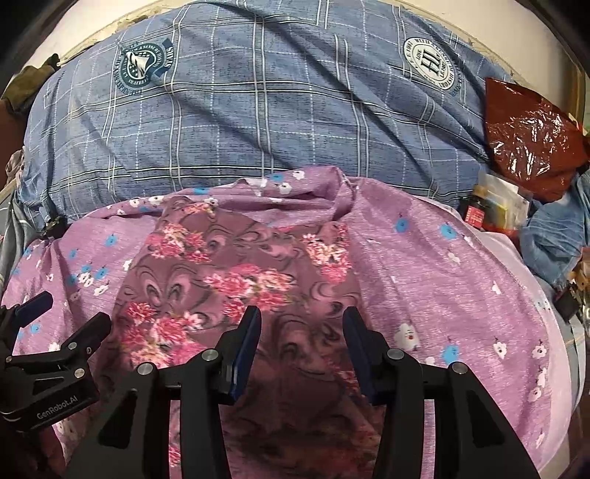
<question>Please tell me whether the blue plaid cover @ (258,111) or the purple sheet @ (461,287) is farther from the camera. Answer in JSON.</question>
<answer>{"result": "blue plaid cover"}</answer>
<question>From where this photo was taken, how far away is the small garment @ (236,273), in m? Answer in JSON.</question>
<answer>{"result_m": 0.188}</answer>
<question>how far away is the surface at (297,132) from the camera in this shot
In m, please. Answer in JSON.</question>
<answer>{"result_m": 0.323}</answer>
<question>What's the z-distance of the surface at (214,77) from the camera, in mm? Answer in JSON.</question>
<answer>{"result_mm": 278}</answer>
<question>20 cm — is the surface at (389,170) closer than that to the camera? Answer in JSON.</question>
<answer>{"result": false}</answer>
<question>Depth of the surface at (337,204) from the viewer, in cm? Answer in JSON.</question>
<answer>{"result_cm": 31.3}</answer>
